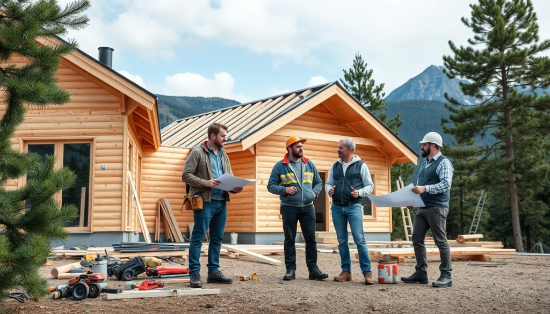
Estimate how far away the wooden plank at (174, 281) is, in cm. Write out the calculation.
Edge pixels: (161, 281), (189, 280)
Actual size parallel to the image plane ≈ 35.5 cm
Size in the image = √((189 − 161)² + (281 − 280)²) = 28 px
Focal length ≈ 520 px
Distance from the camera = focal length × actual size ÷ size in the image = 520 × 35.5 ÷ 28 = 659.3 cm
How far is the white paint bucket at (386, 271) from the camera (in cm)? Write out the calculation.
Edge pixels: (388, 254), (388, 284)
Actual size parallel to the image plane ≈ 37.7 cm
Size in the image = 284 − 254 = 30 px
Distance from the camera = focal length × actual size ÷ size in the image = 520 × 37.7 ÷ 30 = 653.5 cm
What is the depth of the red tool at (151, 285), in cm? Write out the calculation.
Edge pixels: (136, 287), (163, 284)
Actual size parallel to the image plane ≈ 29.7 cm
Size in the image = √((163 − 136)² + (287 − 284)²) = 27 px
Distance from the camera = focal length × actual size ÷ size in the image = 520 × 29.7 ÷ 27 = 572.0 cm
